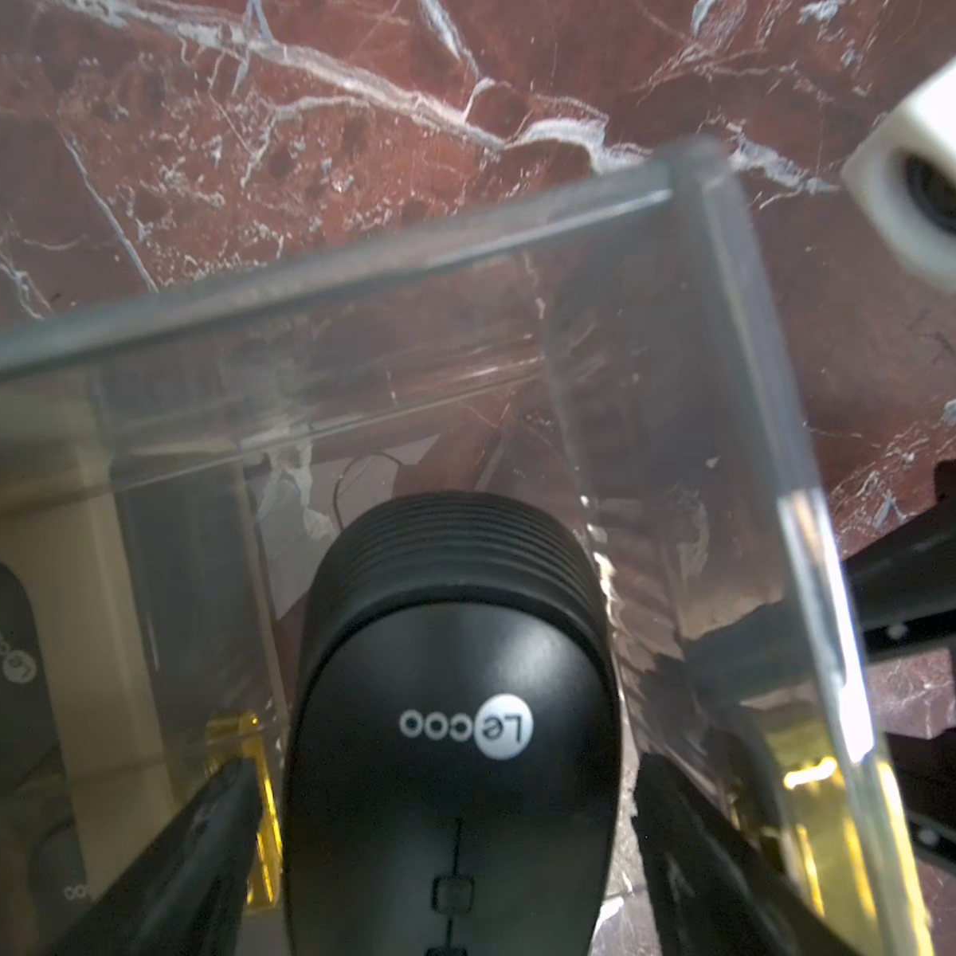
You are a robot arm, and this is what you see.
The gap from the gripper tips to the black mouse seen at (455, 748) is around 17 millimeters.
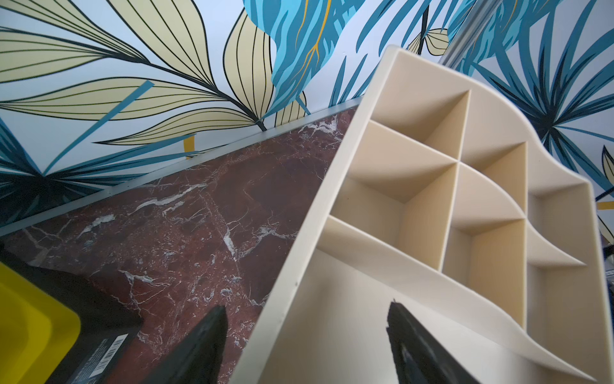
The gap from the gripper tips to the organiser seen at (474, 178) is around 114 millimeters.
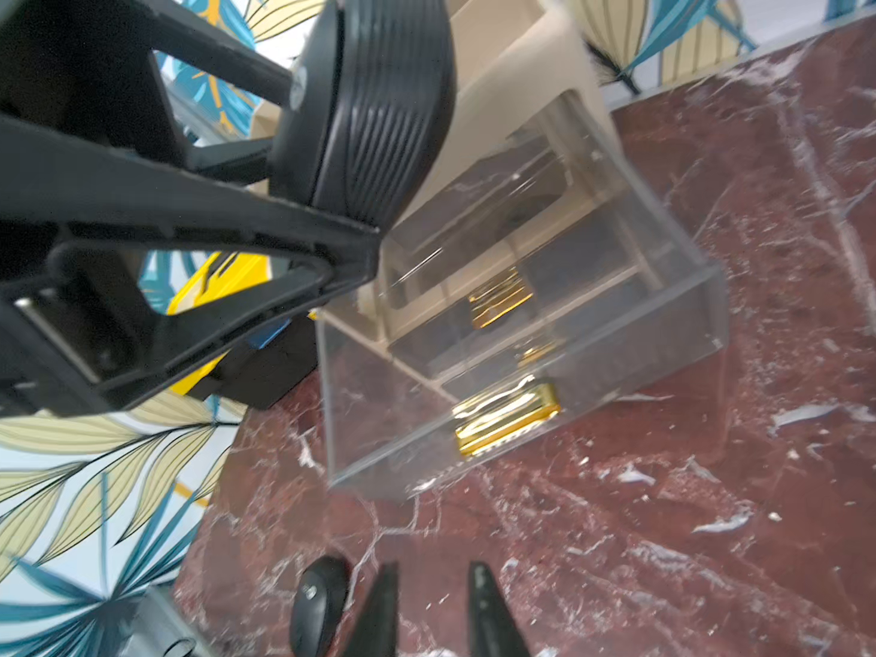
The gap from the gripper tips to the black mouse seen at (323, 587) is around 390 millimeters.
